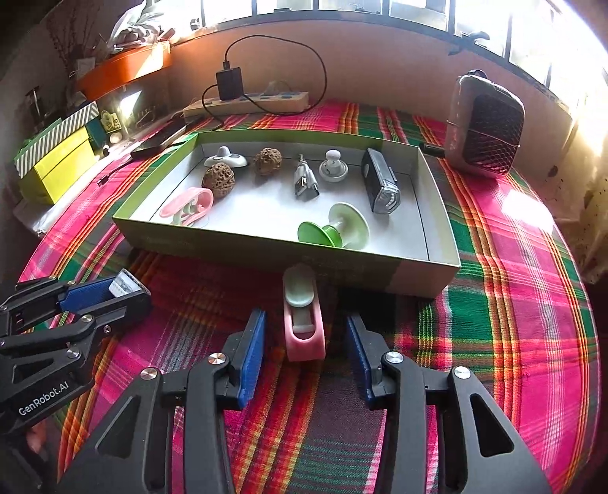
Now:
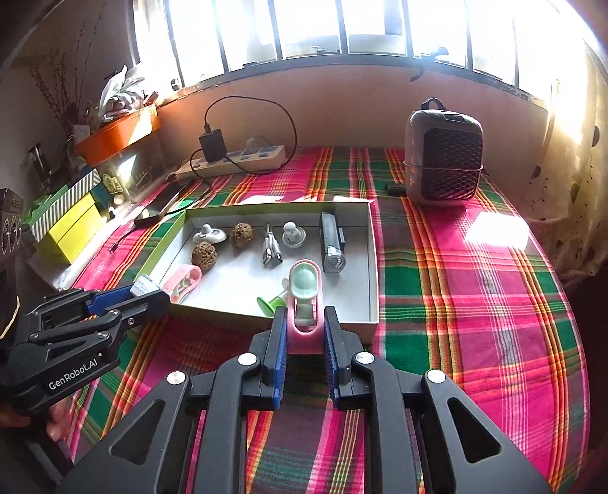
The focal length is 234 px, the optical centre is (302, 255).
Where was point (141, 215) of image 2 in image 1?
[139, 147]
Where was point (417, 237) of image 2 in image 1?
[460, 196]
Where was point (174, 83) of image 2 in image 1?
[193, 22]
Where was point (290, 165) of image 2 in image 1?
[314, 111]
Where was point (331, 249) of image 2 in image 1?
[387, 183]
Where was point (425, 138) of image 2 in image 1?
[474, 102]
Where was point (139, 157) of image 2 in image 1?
[144, 94]
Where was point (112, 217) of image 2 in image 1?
[106, 154]
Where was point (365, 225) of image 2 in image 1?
[410, 172]
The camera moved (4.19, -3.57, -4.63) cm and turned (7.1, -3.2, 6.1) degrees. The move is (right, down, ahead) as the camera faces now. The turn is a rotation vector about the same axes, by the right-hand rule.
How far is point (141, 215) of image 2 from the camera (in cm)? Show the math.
Same point in image 1: (139, 147)
Lens distortion: too large to triangulate
Depth by eye: about 36.5 cm
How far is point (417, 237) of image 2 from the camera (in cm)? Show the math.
Same point in image 1: (460, 196)
Lens distortion: too large to triangulate
Depth by eye: about 25.0 cm
